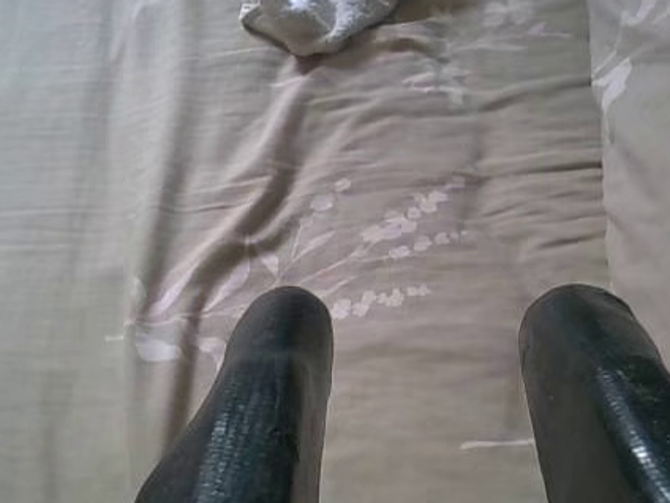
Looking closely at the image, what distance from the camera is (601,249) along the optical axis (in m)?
0.404

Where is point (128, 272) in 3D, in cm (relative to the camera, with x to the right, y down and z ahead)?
(-14.4, 1.6, 45.7)

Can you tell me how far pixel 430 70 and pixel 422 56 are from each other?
1.8cm

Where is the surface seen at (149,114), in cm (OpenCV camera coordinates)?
(-15.2, -11.1, 54.2)

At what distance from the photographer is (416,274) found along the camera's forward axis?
1.386 ft

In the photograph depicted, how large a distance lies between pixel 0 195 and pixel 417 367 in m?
0.360

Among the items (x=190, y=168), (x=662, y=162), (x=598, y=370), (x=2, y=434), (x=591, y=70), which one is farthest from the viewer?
(x=190, y=168)

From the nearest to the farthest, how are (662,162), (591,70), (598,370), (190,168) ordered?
(598,370), (662,162), (591,70), (190,168)

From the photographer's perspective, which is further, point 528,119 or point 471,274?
point 528,119

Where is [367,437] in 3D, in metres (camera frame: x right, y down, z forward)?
(0.018, 0.107, 0.363)

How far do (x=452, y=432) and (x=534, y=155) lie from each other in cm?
21.7

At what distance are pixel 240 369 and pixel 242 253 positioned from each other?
38.1 cm

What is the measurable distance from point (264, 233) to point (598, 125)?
254 mm

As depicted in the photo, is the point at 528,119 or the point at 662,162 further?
the point at 528,119

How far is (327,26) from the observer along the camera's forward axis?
545mm

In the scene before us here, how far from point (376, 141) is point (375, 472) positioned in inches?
9.89

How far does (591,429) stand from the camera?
0.070m

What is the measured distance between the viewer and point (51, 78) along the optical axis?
23.11 inches

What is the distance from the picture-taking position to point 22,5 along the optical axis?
64.9cm

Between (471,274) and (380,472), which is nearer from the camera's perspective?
(380,472)

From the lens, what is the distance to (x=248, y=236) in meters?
0.460

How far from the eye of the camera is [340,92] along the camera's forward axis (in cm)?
52.5

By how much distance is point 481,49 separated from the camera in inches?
20.71
